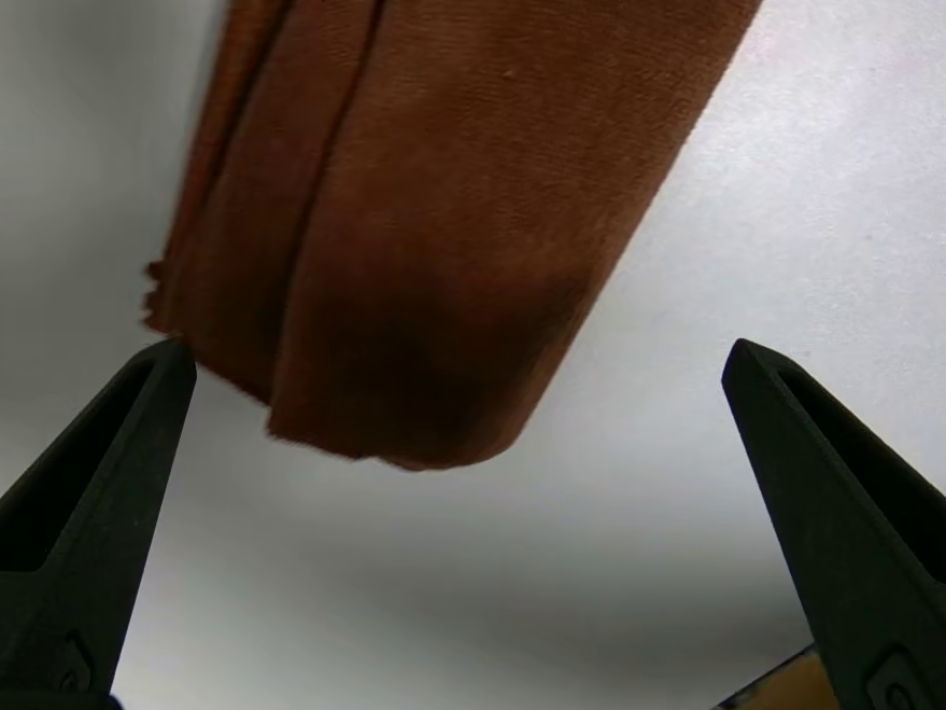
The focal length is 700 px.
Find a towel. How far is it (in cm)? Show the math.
Pixel: (434, 217)
Endpoints: (200, 121), (622, 250)
Apparent size = √((622 − 200)² + (250 − 121)²) = 441 px
Physical size ≈ 10.4 cm
Distance = focal length × physical size / apparent size = 700 × 10.4 / 441 = 16.5 cm
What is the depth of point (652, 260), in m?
0.19
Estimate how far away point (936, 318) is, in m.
0.19
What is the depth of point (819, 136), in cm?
17.2
